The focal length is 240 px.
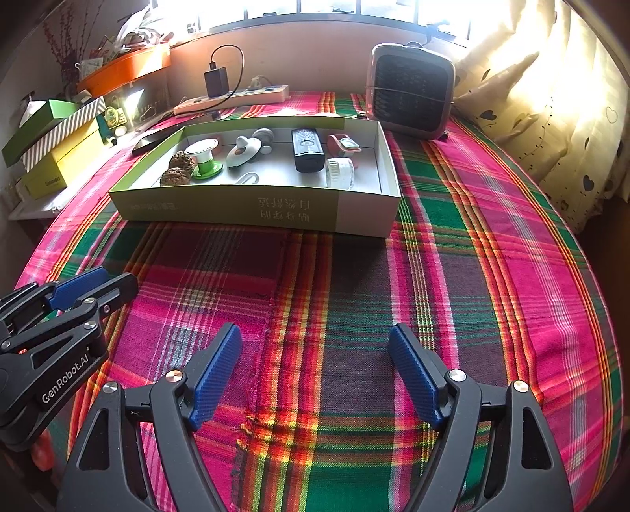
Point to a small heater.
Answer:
(409, 94)

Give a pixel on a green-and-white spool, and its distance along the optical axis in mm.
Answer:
(204, 157), 198 mm

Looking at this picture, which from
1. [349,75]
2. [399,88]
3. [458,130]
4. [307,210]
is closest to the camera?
[307,210]

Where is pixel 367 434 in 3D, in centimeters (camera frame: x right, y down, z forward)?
(2.5, 7.7, 8.9)

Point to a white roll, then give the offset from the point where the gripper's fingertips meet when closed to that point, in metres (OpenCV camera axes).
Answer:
(340, 171), offset (0.019, -0.105, 0.041)

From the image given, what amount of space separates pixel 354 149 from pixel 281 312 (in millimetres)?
158

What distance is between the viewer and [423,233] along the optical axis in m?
0.166

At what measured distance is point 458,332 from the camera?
118mm

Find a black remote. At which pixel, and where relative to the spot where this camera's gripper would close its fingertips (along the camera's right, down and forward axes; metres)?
(307, 149), offset (-0.007, -0.137, 0.067)

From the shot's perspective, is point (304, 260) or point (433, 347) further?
point (304, 260)

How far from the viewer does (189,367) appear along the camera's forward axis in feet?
0.242

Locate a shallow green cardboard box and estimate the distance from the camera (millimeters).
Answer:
(252, 208), 154 millimeters

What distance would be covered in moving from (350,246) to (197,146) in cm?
17.3

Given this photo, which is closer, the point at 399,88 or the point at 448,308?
the point at 448,308

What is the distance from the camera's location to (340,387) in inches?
4.10

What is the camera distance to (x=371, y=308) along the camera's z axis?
0.426 feet

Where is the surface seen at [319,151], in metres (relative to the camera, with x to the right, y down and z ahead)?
(0.005, -0.099, 0.196)

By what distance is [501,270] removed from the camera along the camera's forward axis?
144 mm

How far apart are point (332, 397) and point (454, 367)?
2.64 inches

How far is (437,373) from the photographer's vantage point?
0.235 feet

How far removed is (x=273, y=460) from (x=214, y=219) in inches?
6.18

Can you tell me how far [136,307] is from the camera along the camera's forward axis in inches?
5.02

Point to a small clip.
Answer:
[248, 178]
